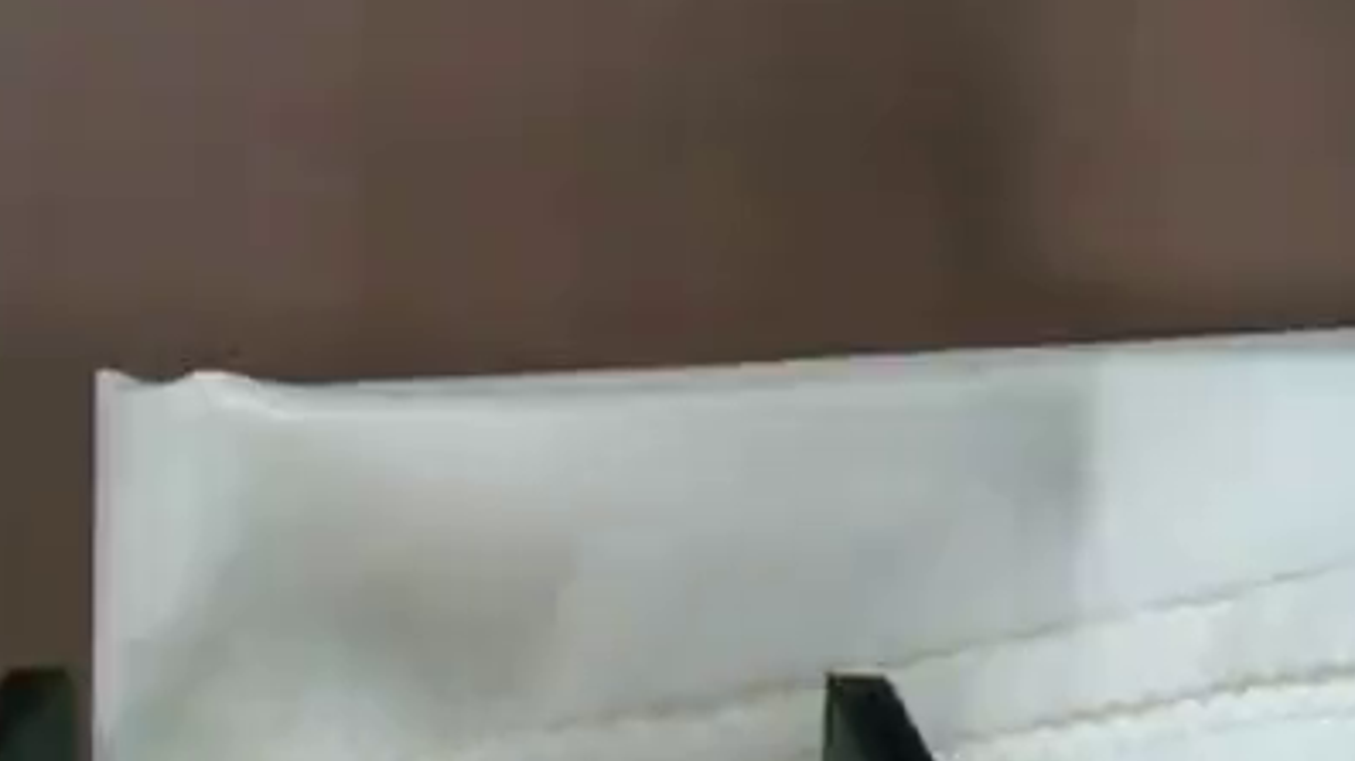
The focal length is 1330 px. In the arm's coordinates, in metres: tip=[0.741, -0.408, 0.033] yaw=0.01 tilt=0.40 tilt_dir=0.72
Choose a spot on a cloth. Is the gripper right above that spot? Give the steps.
Cloth: pixel (1240, 612)
Where the gripper would land: (420, 672)
Gap right in the image ≈ 0.136 m
Gap up in the image ≈ 0.003 m
Image right, in the arm's axes = (cos(yaw), sin(yaw)) = (cos(0.01), sin(0.01)) = (1.000, 0.010)
Image up, in the arm's axes = (-sin(yaw), cos(yaw)) = (-0.010, 1.000)
Move = gap right × image right + gap up × image up = 0.136 × (1.000, 0.010) + 0.003 × (-0.010, 1.000) = (0.136, 0.004) m
New position = tip + move = (0.741, -0.408) + (0.136, 0.004) = (0.877, -0.404) m
Distance to move = √(0.136² + 0.004²) = 0.136 m
Lined up (within 0.02 m)? 0.136 ≥ 0.02, so no
